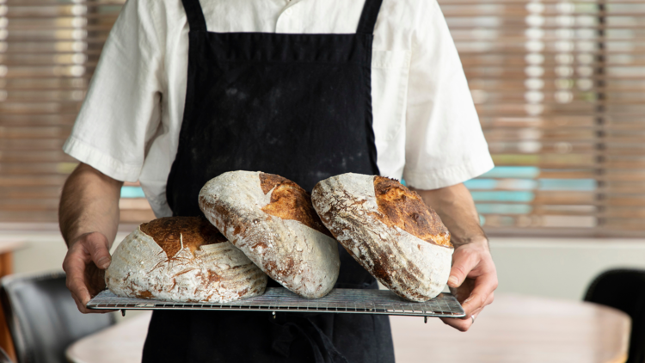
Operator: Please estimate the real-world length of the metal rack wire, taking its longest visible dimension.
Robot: 442 millimetres
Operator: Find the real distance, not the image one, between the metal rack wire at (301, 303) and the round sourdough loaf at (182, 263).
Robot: 161 millimetres
